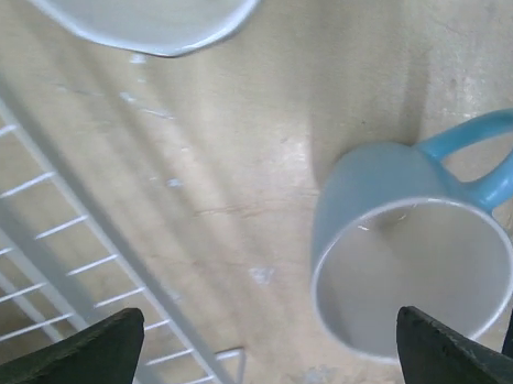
(1) How should I move, left or right, to get my gripper in line with the white dish rack seen at (x=17, y=252)?
Solution: left
(2) sideways offset the light blue cup seen at (x=405, y=236) vs gripper
Solution: right by 7.4 centimetres
(3) Tool tip moves 30 centimetres along its heading. Still short of the white dish rack seen at (x=17, y=252) afterwards? True or false?
Solution: false
(4) What distance along the pointing axis separates the jaws from the light blue cup seen at (x=405, y=236)?
Solution: 9.0 centimetres
